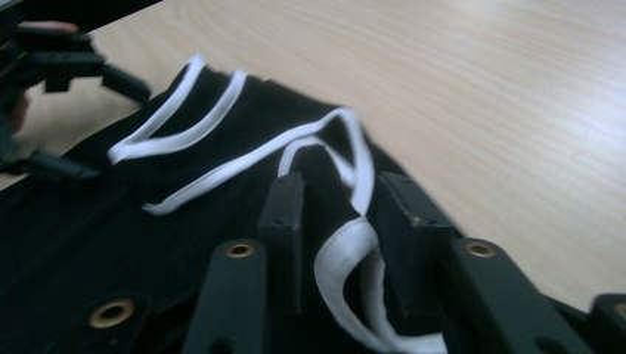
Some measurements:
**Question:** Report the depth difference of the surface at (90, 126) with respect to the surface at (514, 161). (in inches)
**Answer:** 3.7 inches.

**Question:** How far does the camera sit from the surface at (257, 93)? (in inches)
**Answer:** 10.6 inches.

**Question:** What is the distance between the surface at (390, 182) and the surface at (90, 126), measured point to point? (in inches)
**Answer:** 11.9 inches.

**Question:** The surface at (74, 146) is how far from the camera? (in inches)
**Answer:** 10.7 inches.

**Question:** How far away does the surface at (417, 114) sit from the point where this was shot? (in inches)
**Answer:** 9.2 inches.

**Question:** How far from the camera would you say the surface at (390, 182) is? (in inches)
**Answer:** 3.7 inches.

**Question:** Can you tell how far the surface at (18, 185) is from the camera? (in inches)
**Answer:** 9.9 inches.

